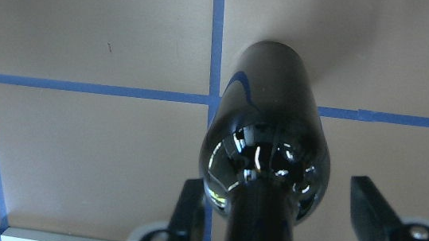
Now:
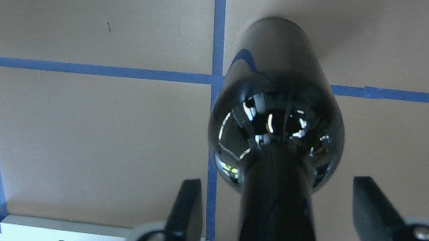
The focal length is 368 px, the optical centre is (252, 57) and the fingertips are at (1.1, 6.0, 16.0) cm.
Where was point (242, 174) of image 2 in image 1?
[229, 204]
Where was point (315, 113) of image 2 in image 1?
[301, 146]
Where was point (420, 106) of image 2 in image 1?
[413, 130]
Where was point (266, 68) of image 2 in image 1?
[257, 100]
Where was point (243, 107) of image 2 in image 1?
[234, 138]
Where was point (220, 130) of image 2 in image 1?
[210, 159]
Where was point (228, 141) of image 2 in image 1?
[217, 171]
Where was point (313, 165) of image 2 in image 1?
[296, 199]
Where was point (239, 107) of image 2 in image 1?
[229, 138]
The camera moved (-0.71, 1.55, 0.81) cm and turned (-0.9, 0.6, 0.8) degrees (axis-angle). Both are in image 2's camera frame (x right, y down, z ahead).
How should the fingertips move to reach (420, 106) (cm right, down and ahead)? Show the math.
In image 1: (413, 130)
Lens distortion: small
With the camera's turn undone = (413, 130) rotated by (0.9, -0.6, -0.8) degrees = (409, 121)
Shift in y = 121 - 106 = 15 px
Pixels from centre = 121 - 57 = 64 px
Depth = (focal length * move down - pixels from centre * move ahead) / shift = (368 * 1.55 - 64 * 0.81) / 15 = (570.4 - 51.84) / 15 = 518.56 / 15 = 34.6 cm
Right of the camera = (x - centre x) * depth / focal length = (420 - 252) * 34.6 / 368 = 15.8 cm
Down from the camera = (y - centre y) * depth / focal length = (106 - 57) * 34.6 / 368 = 4.6 cm
From the fingertips = (right, down, depth) - fingertips = (15.8, 4.6, 34.6) - (1.1, 6.0, 16.0) = (14.7, -1.4, 18.6) cm
If I closed now, would that point be between the fingertips? no
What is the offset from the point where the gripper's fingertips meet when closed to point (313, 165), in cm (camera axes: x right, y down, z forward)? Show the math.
In image 1: (296, 199)
Lens distortion: small
With the camera's turn undone = (296, 199) rotated by (0.9, -0.6, -0.8) degrees = (294, 192)
Shift in y = 192 - 165 = 27 px
Pixels from centre = 192 - 57 = 135 px
Depth = (focal length * move down - pixels from centre * move ahead) / shift = (368 * 1.55 - 135 * 0.81) / 27 = (570.4 - 109.35) / 27 = 461.05 / 27 = 17.1 cm
Right of the camera = (x - centre x) * depth / focal length = (313 - 252) * 17.1 / 368 = 2.8 cm
Down from the camera = (y - centre y) * depth / focal length = (165 - 57) * 17.1 / 368 = 5.0 cm
From the fingertips = (right, down, depth) - fingertips = (2.8, 5.0, 17.1) - (1.1, 6.0, 16.0) = (1.7, -1.0, 1.1) cm
If I closed now, would that point be between the fingertips? maybe
